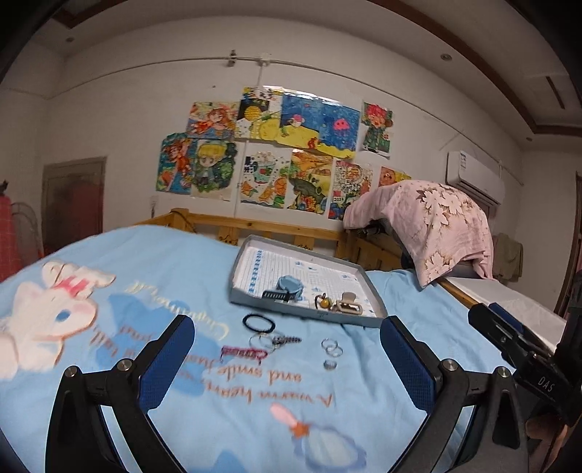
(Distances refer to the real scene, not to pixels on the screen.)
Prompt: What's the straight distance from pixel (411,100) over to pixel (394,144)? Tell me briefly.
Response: Straight line: 0.440 m.

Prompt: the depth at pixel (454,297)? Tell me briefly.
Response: The camera is 0.540 m from pixel (454,297).

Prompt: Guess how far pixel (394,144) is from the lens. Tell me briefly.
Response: The depth is 1.257 m.

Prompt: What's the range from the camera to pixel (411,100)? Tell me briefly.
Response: Pixel (411,100) sits about 1.169 m away.

